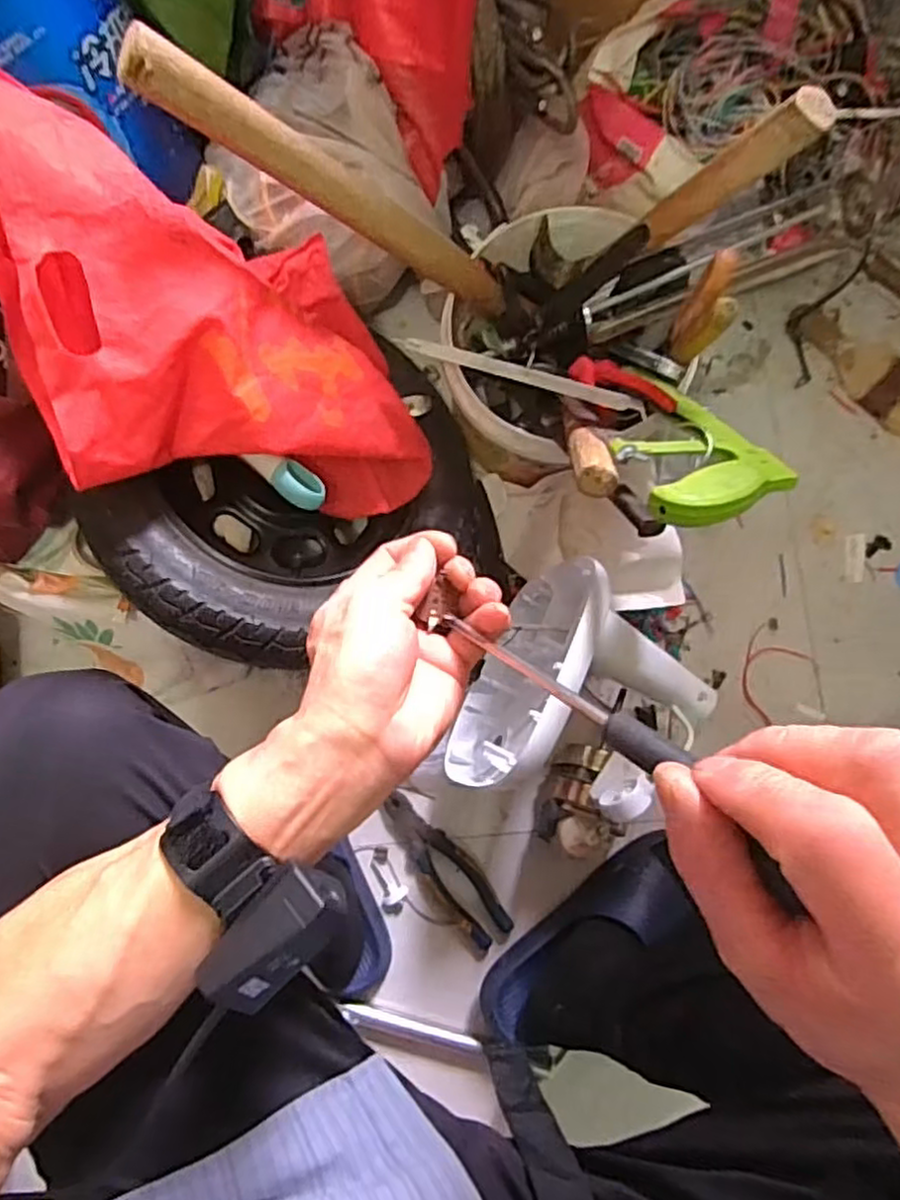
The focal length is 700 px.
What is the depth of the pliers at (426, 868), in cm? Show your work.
Edge pixels: (392, 795), (502, 942)
Real size parallel to the image plane ≈ 19.5 cm
Size in pixels = √((502 − 392)² + (942 − 795)²) = 184 px
Distance from the camera = focal length × real size ÷ size in pixels = 700 × 19.5 ÷ 184 = 74.2 cm
